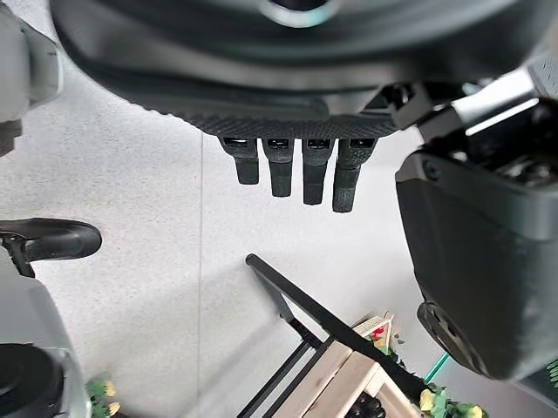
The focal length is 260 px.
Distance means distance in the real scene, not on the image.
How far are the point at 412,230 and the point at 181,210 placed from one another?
1.691 ft

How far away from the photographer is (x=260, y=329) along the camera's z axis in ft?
2.54

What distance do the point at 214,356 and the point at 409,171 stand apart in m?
0.77

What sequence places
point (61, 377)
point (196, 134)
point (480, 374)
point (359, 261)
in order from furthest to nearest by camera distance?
point (359, 261), point (196, 134), point (61, 377), point (480, 374)

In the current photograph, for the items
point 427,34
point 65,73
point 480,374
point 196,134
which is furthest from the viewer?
point 196,134

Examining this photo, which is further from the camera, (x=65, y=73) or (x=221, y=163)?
(x=221, y=163)

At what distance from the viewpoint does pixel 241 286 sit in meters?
0.68

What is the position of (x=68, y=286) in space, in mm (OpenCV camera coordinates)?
(-383, 118, 451)

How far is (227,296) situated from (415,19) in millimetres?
686

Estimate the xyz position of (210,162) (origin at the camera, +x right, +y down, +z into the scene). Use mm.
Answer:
(-165, -108, 528)

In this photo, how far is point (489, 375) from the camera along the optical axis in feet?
0.23

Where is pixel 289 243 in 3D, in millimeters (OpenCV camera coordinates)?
(-10, 74, 742)

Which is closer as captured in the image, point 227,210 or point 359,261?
point 227,210

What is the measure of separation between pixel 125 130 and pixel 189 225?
0.20 metres

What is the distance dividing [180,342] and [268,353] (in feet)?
1.05

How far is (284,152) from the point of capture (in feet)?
0.42

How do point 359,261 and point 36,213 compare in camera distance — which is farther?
point 359,261

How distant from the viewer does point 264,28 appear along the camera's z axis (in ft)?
0.14

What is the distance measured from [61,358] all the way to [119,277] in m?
0.33

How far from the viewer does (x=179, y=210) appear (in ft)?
1.71

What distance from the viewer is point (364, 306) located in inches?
47.28

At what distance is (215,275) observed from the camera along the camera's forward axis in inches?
24.47

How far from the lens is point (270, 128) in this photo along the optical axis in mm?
79
